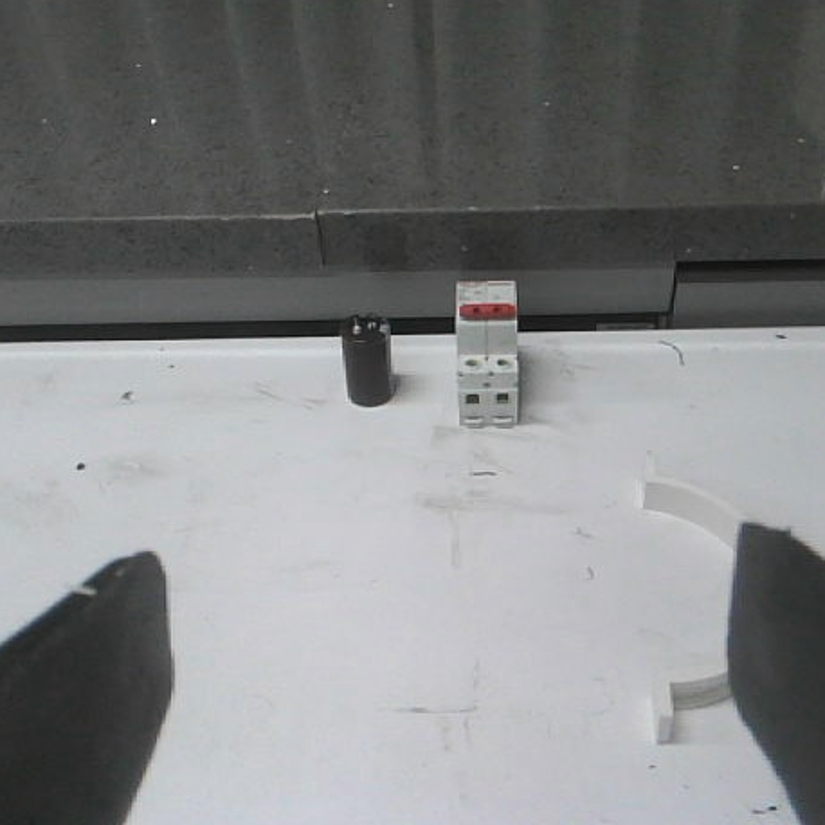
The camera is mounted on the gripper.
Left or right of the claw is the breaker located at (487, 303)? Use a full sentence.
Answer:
For alignment with the breaker located at (487, 303), the direction of travel is right.
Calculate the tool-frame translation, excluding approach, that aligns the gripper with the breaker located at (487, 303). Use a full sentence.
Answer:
The in-plane displacement from the gripper axis to the breaker located at (487, 303) amounts to 2 centimetres right and 7 centimetres down.
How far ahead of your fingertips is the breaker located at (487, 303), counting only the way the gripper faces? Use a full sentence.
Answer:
The forward distance from the fingertips along the tool axis to the breaker located at (487, 303) is 39 centimetres.
